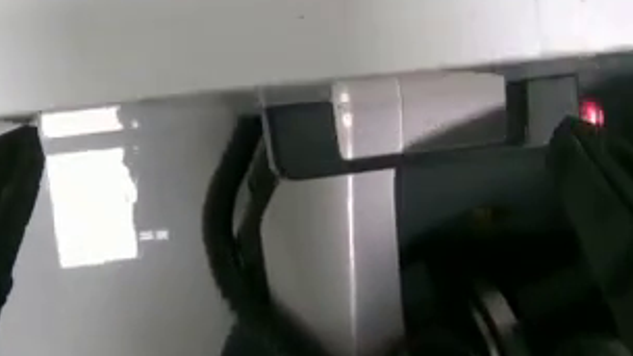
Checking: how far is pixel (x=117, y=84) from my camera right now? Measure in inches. 4.8 inches.
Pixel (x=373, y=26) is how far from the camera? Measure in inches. 5.3 inches.
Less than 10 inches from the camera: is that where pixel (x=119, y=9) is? Yes.
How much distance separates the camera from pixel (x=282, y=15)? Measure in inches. 5.1 inches.
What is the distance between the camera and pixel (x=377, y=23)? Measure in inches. 5.3 inches.
